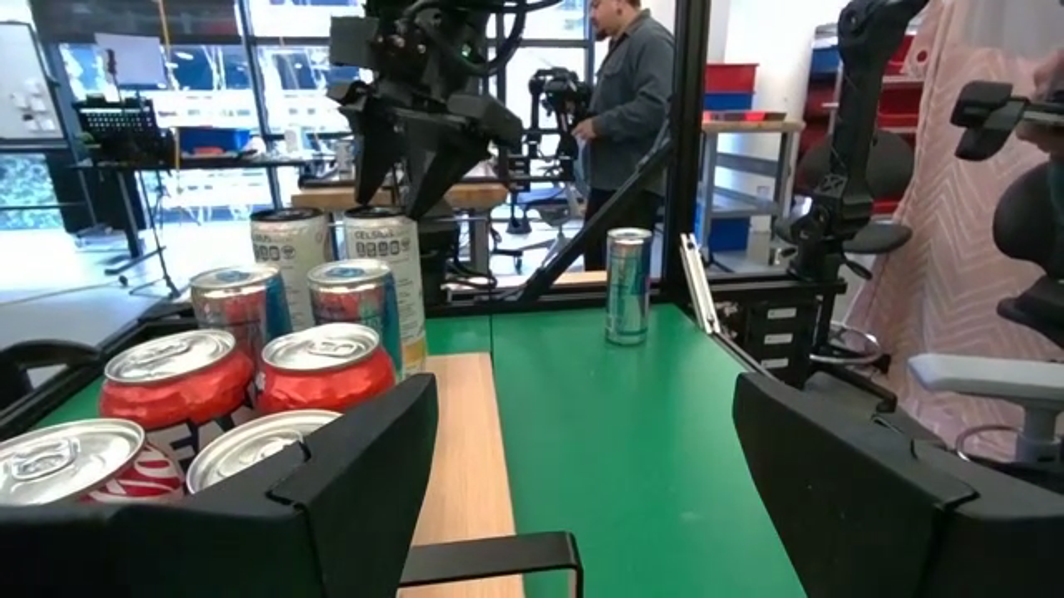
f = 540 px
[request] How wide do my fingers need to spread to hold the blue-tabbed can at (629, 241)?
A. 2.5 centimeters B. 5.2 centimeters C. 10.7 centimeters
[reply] B
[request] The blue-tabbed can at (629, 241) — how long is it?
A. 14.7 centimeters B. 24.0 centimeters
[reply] A
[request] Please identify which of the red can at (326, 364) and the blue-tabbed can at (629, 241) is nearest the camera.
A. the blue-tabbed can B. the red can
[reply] B
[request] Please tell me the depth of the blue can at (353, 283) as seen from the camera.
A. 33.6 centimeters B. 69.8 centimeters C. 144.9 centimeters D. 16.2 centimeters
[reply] A
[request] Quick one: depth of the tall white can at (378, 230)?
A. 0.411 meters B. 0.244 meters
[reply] A
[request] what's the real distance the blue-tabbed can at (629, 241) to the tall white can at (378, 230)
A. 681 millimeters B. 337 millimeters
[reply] B
